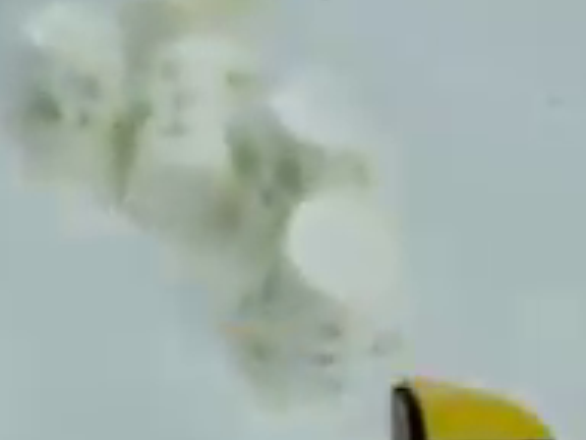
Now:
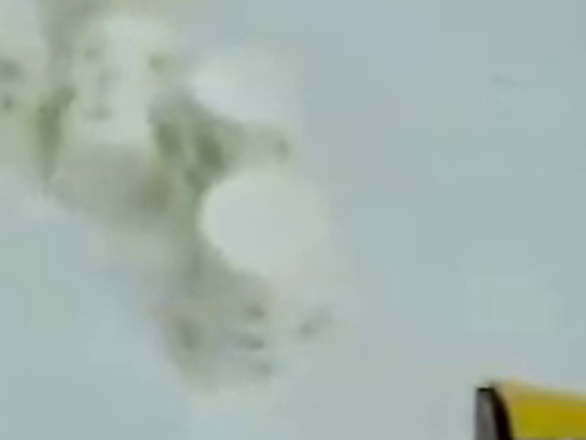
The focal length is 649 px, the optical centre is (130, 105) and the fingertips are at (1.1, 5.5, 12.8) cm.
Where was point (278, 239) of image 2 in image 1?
[356, 261]
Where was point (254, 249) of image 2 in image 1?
[332, 269]
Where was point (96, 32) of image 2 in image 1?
[172, 49]
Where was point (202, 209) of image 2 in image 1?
[286, 231]
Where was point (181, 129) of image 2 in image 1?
[260, 150]
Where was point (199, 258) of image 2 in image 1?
[277, 278]
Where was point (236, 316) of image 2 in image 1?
[312, 335]
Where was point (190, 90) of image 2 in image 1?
[271, 111]
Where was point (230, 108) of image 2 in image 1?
[308, 130]
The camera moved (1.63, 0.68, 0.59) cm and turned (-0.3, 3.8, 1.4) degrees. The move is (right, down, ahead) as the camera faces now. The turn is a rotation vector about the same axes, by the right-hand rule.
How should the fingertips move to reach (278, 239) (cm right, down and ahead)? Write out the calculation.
Same point in image 1: (356, 261)
Lens distortion: too large to triangulate
Depth ≈ 21.5 cm
Right of the camera ≈ 5.1 cm
Down from the camera ≈ 4.6 cm
From the fingertips = (right, down, depth) - fingertips = (5.1, 4.6, 21.5) - (1.1, 5.5, 12.8) = (4.0, -0.9, 8.7) cm
Would the fingertips close on that exact spot? no
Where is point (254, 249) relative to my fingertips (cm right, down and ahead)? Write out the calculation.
Same point in image 1: (332, 269)
Lens distortion: too large to triangulate
Depth ≈ 21.2 cm
Right of the camera ≈ 4.2 cm
Down from the camera ≈ 4.8 cm
From the fingertips = (right, down, depth) - fingertips = (4.2, 4.8, 21.2) - (1.1, 5.5, 12.8) = (3.1, -0.7, 8.4) cm
Would the fingertips close on that exact spot? no
